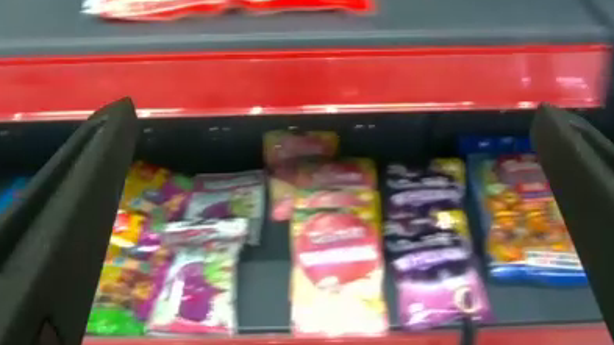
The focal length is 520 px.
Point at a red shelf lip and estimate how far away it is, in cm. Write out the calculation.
Pixel: (422, 78)
Edge pixels: (204, 53), (206, 115)
Size in the image = √((206 - 204)² + (115 - 53)²) = 62 px
Actual size ≈ 3.8 cm
Depth = focal length · actual size / size in the image = 520 · 3.8 / 62 = 31.9 cm
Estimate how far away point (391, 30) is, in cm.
31.8
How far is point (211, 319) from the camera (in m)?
0.594
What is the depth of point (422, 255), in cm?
65.0
